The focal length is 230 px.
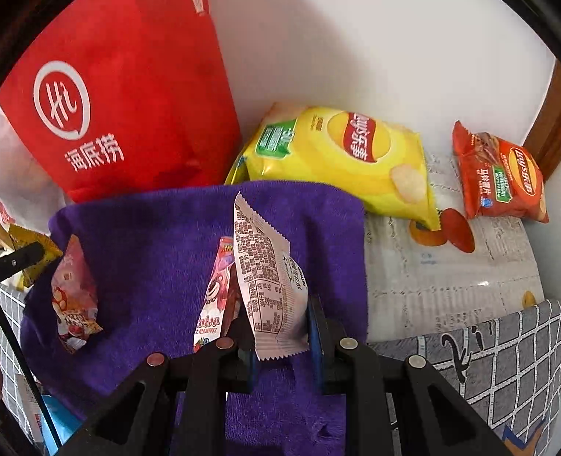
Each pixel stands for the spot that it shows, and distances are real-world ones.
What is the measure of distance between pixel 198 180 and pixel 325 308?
0.135 meters

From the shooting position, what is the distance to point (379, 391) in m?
0.050

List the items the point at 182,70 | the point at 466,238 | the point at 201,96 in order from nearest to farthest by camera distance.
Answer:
the point at 182,70 → the point at 201,96 → the point at 466,238

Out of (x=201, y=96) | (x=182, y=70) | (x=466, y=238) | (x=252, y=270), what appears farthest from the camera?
(x=466, y=238)

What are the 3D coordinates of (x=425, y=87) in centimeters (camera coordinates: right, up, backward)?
(16.2, 16.3, -18.2)

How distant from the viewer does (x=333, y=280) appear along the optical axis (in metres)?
0.129

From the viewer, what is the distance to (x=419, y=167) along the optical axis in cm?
17.3

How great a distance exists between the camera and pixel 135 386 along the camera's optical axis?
4.8 cm

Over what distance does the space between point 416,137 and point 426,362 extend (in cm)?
21.9

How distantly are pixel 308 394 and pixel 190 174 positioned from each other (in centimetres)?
17.0

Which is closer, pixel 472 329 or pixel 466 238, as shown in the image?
pixel 472 329

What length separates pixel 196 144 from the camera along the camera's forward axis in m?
0.150

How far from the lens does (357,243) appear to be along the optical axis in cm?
13.4

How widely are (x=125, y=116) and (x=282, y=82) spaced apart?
15.9cm

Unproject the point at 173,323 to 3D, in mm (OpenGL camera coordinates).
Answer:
(-80, -69, -145)

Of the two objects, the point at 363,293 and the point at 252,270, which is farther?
the point at 363,293

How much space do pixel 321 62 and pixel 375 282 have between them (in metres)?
0.213

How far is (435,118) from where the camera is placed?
21.0 centimetres

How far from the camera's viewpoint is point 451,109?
193mm

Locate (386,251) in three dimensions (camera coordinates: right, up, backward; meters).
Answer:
(0.086, -0.018, -0.169)

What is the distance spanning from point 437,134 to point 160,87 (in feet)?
0.993

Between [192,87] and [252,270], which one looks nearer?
[252,270]

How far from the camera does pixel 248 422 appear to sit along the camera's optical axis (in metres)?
0.102
